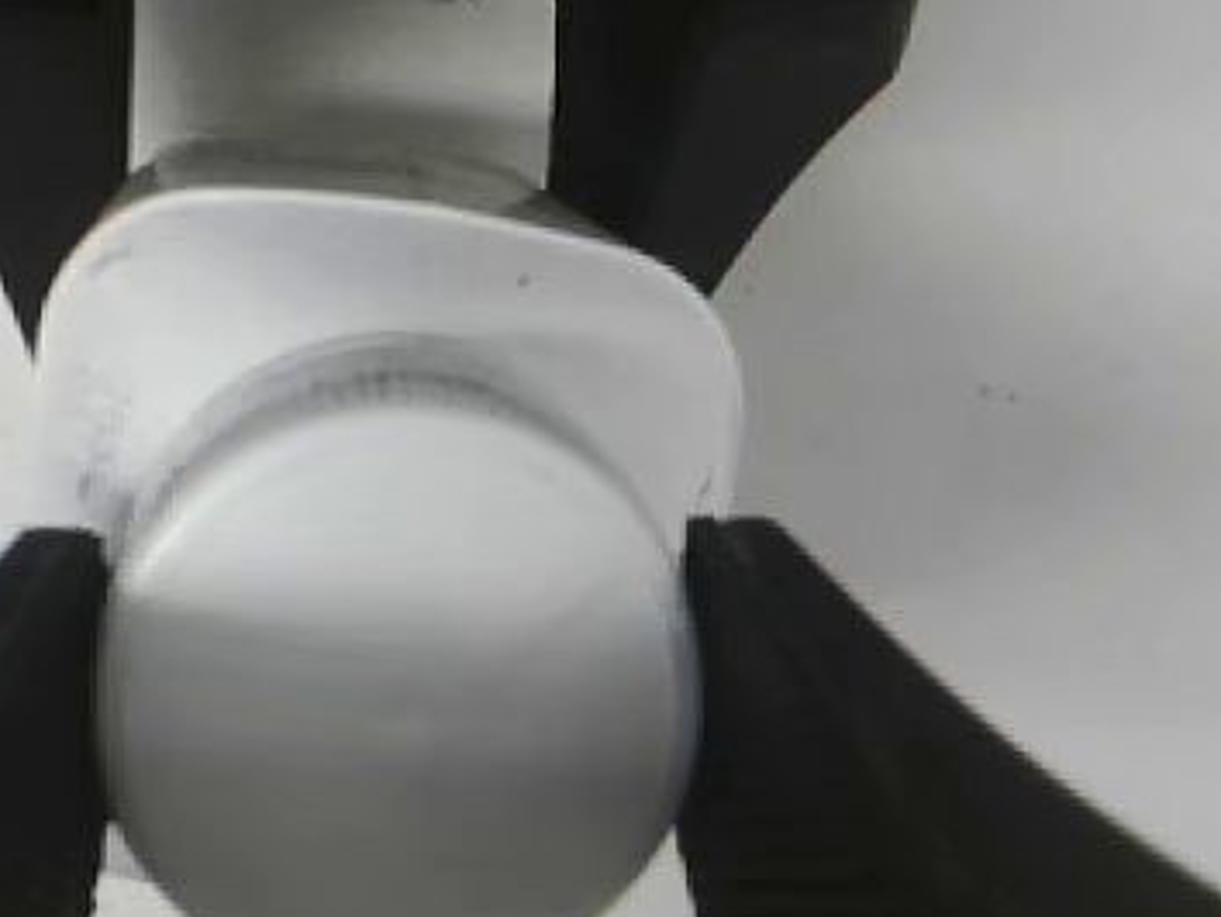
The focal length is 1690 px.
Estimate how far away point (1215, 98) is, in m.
0.23
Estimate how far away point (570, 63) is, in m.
0.18
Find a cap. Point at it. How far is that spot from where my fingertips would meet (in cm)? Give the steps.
Where the fingertips would meet: pixel (398, 647), depth: about 12.1 cm
Cap: pixel (388, 718), depth: about 9.9 cm
Forward = object depth - fingertip depth = 9.9 - 12.1 = -2.2 cm
Right of the fingertips: about 0.0 cm
Down from the fingertips: about 0.0 cm
Straight-line distance = sqrt(forward^2 + right^2 + down^2) = sqrt((-2.2)^2 + 0.0^2 + 0.0^2) = 2.2 cm
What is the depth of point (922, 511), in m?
0.23
